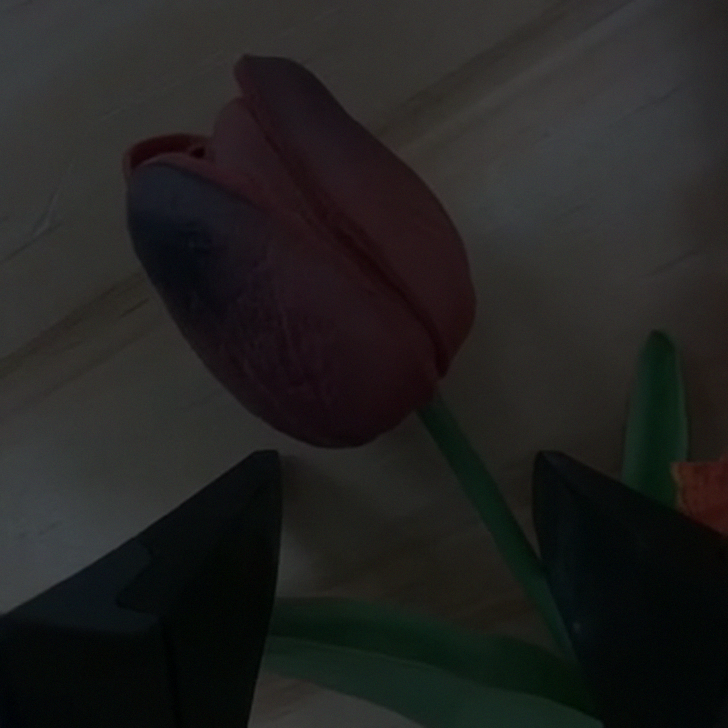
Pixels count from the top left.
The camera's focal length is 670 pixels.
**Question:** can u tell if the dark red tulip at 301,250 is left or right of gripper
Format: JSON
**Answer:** {"value": "left"}

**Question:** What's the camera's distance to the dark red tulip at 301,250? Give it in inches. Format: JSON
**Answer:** {"value_in": 3}

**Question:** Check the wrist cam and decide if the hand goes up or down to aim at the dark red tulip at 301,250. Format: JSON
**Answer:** {"value": "up"}

